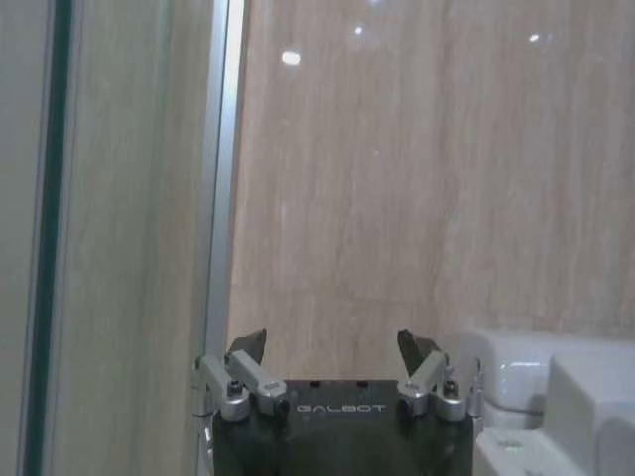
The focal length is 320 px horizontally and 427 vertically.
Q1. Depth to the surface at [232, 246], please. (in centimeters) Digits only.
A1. 55.4

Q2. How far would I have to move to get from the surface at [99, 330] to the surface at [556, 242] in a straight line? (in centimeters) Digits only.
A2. 82.0

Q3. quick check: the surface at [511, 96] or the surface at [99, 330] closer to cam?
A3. surface at [99, 330]

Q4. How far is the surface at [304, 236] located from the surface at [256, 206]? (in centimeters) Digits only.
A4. 9.3

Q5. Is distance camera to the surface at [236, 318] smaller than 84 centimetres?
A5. Yes.

